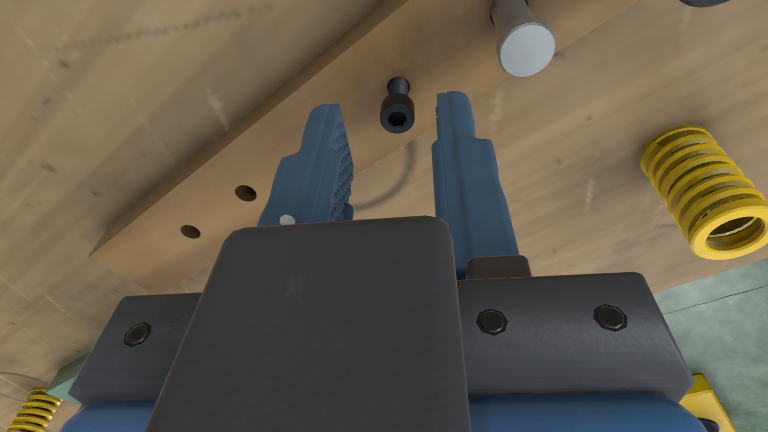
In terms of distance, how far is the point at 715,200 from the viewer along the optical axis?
18.0 centimetres

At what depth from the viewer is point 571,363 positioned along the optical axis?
0.06m

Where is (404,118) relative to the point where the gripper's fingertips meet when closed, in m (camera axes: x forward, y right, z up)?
(0.009, 0.005, 0.007)

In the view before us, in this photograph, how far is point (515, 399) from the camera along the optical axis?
6.0 centimetres

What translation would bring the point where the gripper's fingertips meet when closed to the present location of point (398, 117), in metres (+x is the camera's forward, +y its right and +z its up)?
(0.011, 0.003, 0.008)

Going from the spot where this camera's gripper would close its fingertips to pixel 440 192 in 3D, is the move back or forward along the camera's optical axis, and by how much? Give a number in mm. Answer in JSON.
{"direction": "back", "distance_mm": 47}

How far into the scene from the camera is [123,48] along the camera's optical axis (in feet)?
0.65

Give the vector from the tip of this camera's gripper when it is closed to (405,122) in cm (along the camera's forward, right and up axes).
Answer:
(0.7, 0.5, 0.5)

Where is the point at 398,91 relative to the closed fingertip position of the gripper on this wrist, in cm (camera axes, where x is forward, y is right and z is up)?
(1.4, 0.3, 1.9)

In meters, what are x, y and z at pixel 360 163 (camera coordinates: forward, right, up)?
(0.208, -0.011, 0.025)

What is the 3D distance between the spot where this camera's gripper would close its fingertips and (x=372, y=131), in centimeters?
4.1

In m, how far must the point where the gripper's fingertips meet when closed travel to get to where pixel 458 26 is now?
0.05

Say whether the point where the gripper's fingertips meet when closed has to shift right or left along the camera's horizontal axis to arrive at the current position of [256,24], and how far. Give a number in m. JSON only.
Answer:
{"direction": "left", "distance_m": 0.058}

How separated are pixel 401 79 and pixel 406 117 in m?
0.03

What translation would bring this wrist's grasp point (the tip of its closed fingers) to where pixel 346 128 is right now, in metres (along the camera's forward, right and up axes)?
(0.039, -0.020, 0.009)

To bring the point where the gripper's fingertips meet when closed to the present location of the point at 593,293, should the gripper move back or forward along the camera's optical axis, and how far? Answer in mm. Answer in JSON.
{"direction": "back", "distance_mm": 86}

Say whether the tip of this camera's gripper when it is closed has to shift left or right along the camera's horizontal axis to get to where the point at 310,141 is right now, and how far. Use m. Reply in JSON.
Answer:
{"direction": "left", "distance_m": 0.025}

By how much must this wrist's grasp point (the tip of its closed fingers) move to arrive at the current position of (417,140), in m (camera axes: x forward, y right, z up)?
(0.071, 0.015, 0.009)
